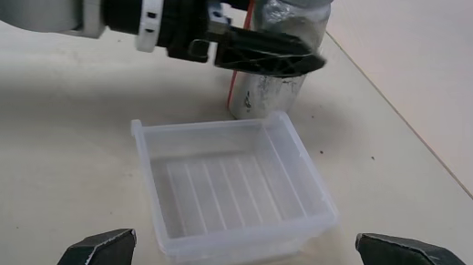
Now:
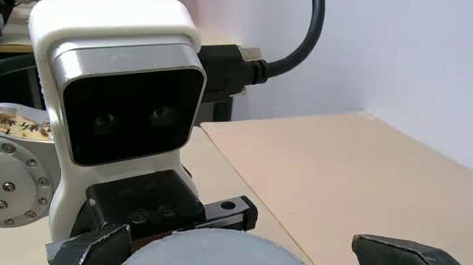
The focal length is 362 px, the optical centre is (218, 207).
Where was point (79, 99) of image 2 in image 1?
out of view
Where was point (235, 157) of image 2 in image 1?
out of view
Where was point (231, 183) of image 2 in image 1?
out of view
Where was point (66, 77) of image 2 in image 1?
out of view
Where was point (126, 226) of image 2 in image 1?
on the gripper
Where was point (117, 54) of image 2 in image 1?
out of view
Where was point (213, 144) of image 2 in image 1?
out of view
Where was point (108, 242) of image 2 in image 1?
on the gripper
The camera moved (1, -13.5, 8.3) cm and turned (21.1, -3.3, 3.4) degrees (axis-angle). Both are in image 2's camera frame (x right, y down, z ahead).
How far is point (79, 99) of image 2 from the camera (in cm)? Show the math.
Same point in image 1: out of view, so can't triangulate
Depth: about 9.7 cm
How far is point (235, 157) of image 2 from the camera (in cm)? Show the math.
Same point in image 1: out of view, so can't triangulate
Depth: about 58.1 cm
